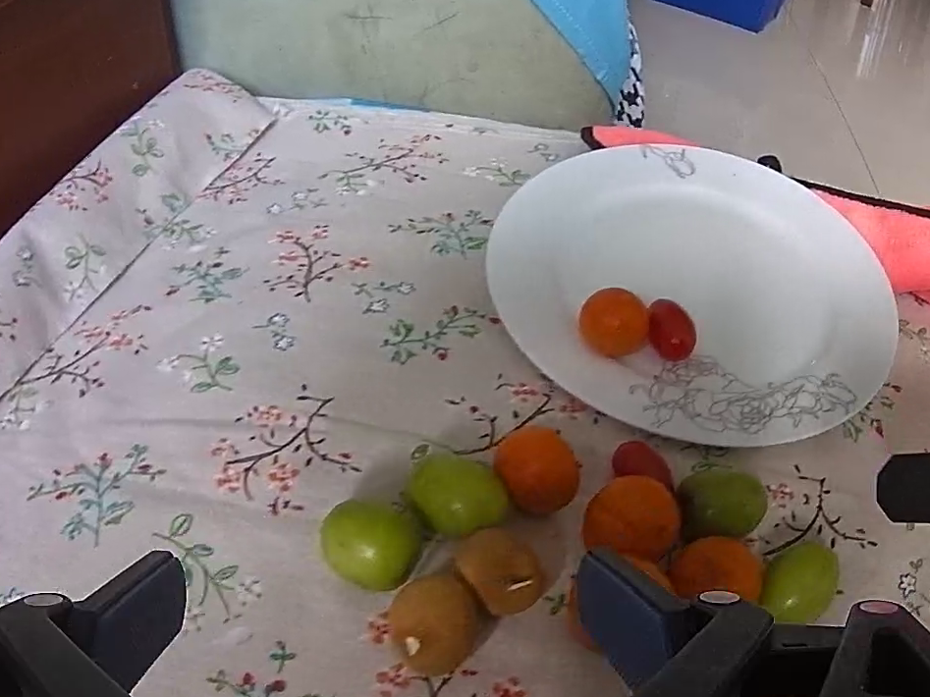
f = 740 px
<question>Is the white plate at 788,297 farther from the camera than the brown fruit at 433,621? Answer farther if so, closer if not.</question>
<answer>Farther.</answer>
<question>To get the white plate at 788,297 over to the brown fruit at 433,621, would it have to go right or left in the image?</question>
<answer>Left.</answer>
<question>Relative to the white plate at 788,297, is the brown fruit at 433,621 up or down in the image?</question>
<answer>Down.</answer>
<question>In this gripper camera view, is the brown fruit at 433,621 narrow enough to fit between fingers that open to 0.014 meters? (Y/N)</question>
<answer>N.</answer>
